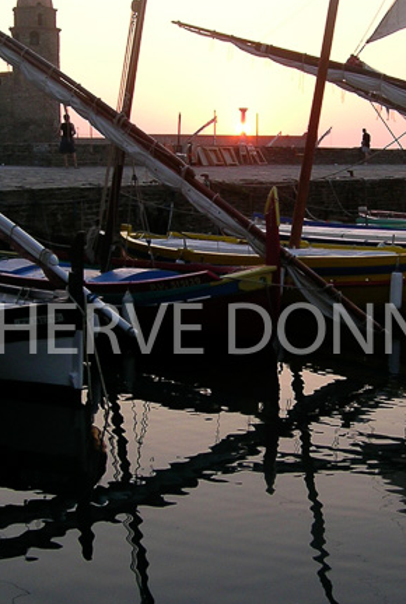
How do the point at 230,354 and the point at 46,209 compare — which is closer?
the point at 230,354

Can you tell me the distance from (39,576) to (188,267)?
37.0 ft

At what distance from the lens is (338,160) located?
5289cm

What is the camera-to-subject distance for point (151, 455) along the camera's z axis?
11.5 m

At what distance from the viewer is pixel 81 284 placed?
504 inches

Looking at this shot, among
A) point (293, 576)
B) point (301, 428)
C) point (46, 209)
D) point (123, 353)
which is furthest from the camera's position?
point (46, 209)

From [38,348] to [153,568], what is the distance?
5.75 meters

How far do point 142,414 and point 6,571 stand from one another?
544 centimetres

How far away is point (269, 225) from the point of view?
16.6 m

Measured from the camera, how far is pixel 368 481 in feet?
34.3

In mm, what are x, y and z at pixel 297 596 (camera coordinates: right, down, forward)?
(724, 2264, 7480)

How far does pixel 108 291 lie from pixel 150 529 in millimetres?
8088

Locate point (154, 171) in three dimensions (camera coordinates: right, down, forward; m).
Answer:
(-0.85, -2.33, 17.73)

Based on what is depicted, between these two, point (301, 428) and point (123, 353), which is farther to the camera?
point (123, 353)

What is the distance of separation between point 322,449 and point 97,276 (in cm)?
713

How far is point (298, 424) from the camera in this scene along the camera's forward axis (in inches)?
512

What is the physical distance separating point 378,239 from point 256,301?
702cm

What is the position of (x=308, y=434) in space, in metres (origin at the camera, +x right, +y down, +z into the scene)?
(1.35, 1.69, 12.51)

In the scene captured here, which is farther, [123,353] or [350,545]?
[123,353]

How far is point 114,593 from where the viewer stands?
300 inches

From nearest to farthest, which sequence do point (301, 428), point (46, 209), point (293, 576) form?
point (293, 576), point (301, 428), point (46, 209)

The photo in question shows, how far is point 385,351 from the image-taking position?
1764 centimetres

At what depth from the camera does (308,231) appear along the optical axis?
2465 cm
